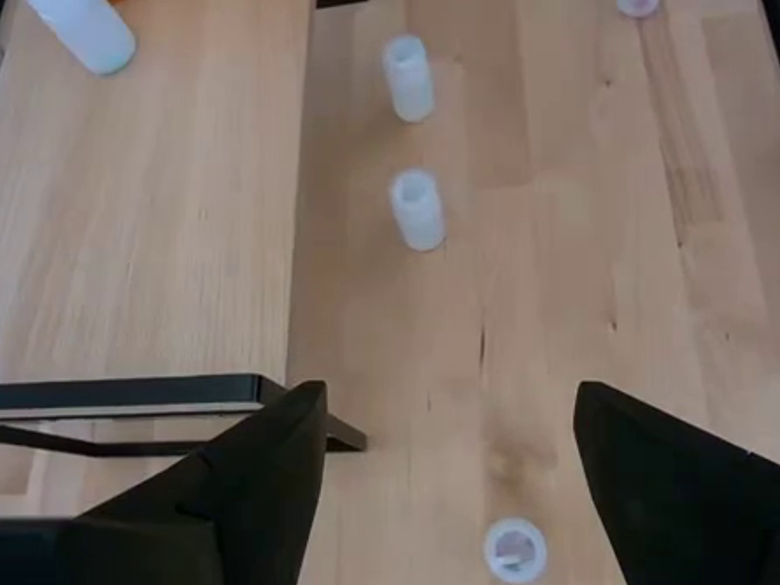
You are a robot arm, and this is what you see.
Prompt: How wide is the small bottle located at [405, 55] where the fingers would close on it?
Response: ~1.3 inches

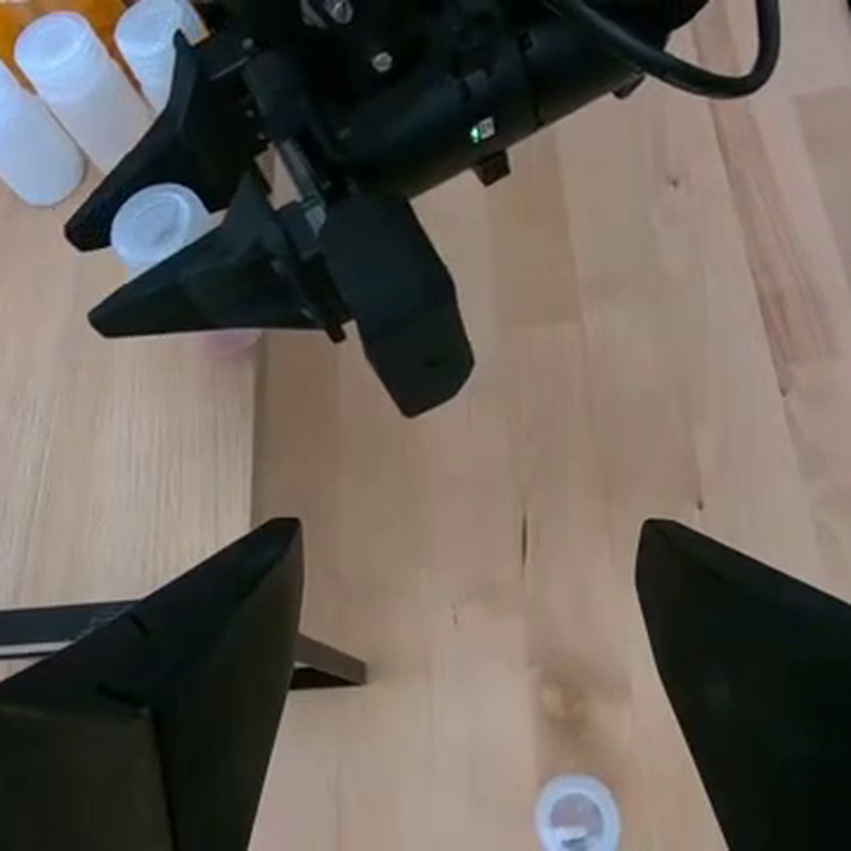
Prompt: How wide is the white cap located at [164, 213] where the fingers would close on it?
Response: ~1.2 inches

